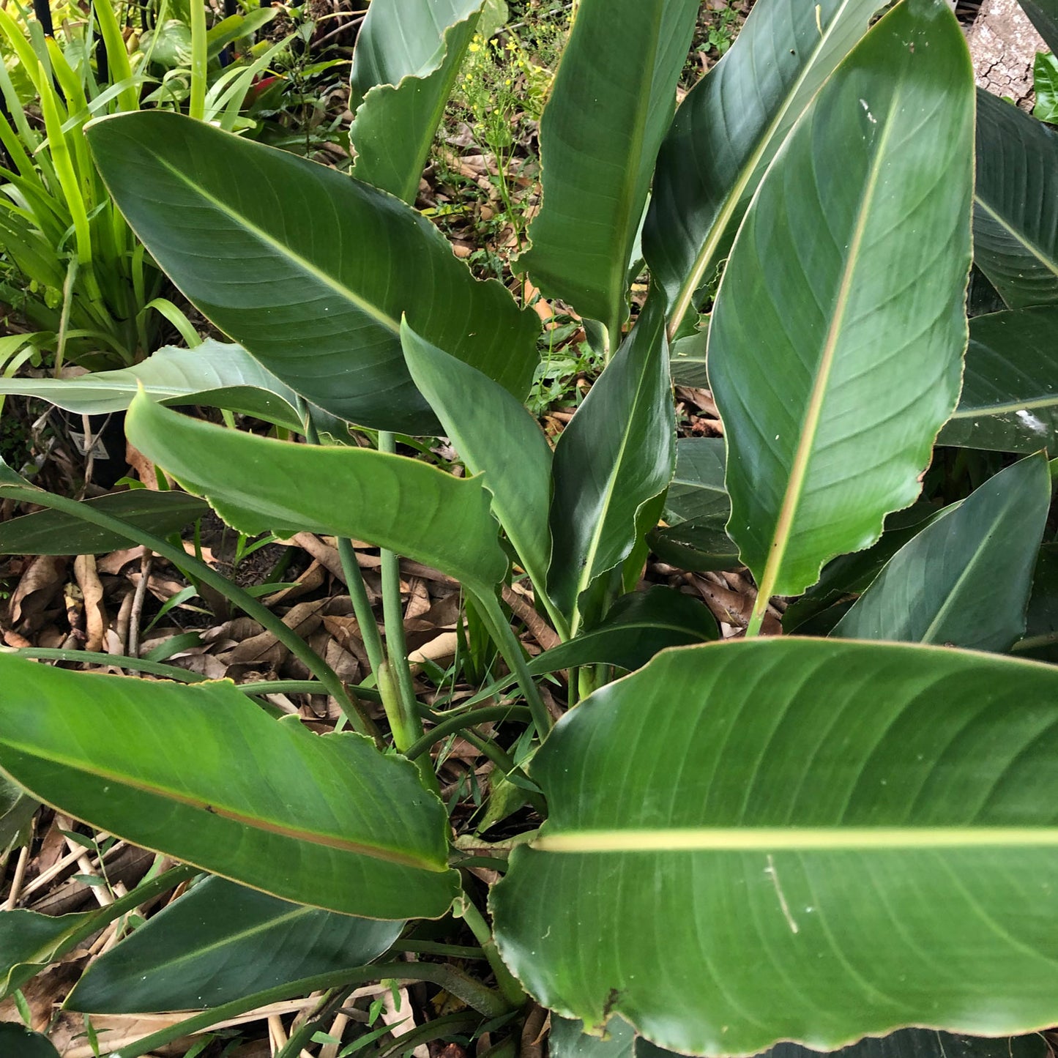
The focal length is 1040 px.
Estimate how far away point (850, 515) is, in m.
0.66
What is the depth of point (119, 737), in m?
0.51
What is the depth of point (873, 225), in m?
0.63
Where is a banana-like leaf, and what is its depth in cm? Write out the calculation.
Position in the image: (309, 266)
Endpoints: (87, 133), (525, 394)
Size in the image = sqrt((525 - 87)^2 + (394 - 133)^2) = 510 px
Real size ≈ 36.0 cm
Distance = focal length * real size / size in the image = 1040 * 36.0 / 510 = 73.4 cm
